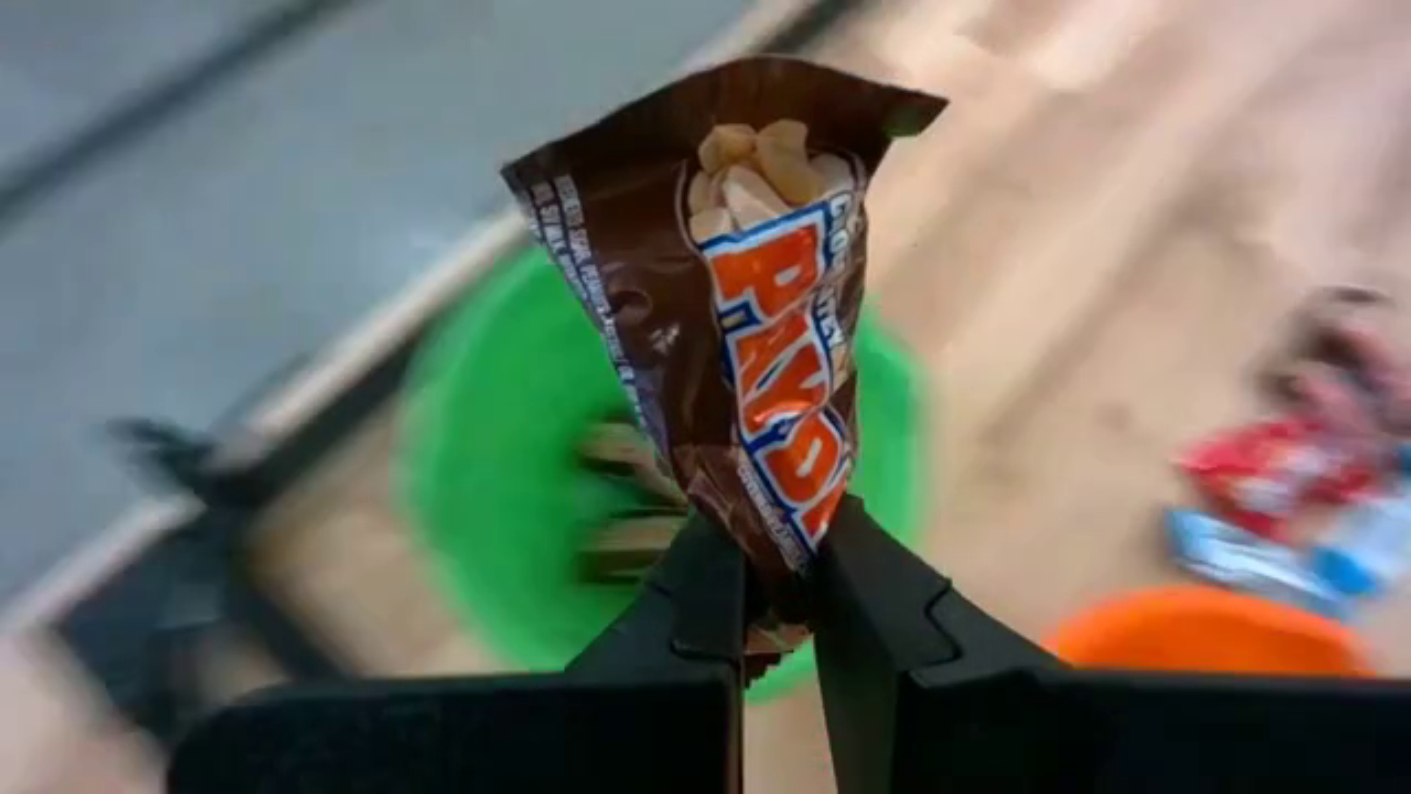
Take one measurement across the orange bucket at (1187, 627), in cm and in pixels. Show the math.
Actual span: about 9.0 cm
Opposite edges: (1068, 623), (1353, 634)
Span in pixels = sqrt((1353 - 1068)^2 + (634 - 623)^2) = 285 px
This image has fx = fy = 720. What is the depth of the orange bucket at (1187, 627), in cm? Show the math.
Depth = focal length * actual span / span in pixels = 720 * 9.0 / 285 = 22.7 cm
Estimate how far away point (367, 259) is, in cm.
128.2
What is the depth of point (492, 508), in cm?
26.3
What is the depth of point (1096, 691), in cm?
3.6
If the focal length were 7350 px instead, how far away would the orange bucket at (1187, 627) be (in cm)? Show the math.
Depth = focal length * actual span / span in pixels = 7350 * 9.0 / 285 = 232.1 cm
